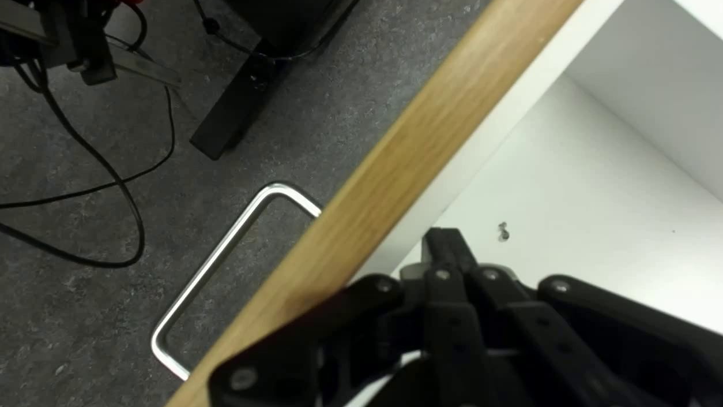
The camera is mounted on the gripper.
Input: The surface at [79, 209] and the surface at [135, 249]: distance? Reply in plain English.
Output: The Euclidean distance from the surface at [79, 209] to the surface at [135, 249] measures 167 millimetres.
Input: Tell me which of the surface at [135, 249] and the surface at [97, 73] is more distant from the lens. Reply in plain English.
Output: Of the surface at [135, 249] and the surface at [97, 73], the more distant from the viewpoint is the surface at [135, 249].
Input: Estimate the camera's range to the surface at [219, 44]. Reply in plain English.
Output: From the lens, the surface at [219, 44] is about 959 millimetres away.
Input: Is the surface at [140, 391] more than 600 millimetres from where the picture was taken? (yes/no)
Output: yes
Input: Depth-wise, how much farther is the surface at [79, 209] than the surface at [519, 56]? Reply in plain English.
Output: With the surface at [519, 56] set to zero depth, the surface at [79, 209] sits at 887 millimetres.
